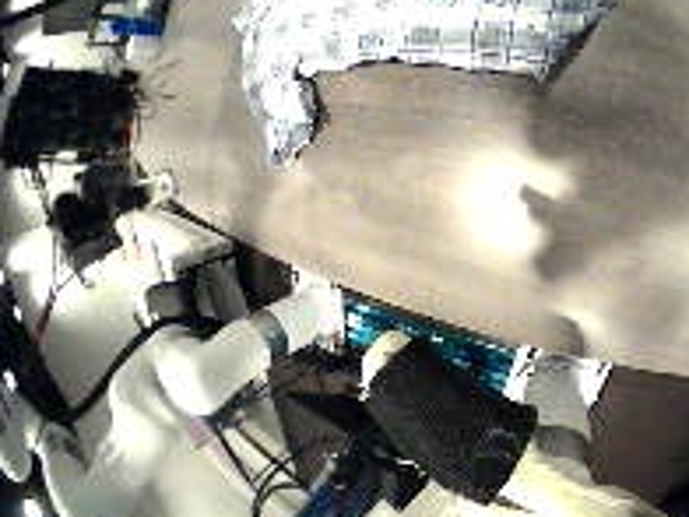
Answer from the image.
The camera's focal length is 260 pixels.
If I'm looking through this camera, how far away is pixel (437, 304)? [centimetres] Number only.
29.5
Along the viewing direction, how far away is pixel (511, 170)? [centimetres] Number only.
20.5
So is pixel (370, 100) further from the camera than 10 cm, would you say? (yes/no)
yes
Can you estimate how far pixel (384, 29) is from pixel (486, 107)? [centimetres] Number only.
13.6
